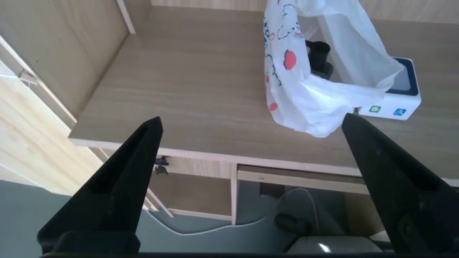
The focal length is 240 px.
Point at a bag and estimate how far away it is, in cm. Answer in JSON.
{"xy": [301, 79], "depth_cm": 32.2}
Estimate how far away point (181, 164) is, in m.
0.502
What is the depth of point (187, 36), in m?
0.616
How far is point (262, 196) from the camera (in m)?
1.090
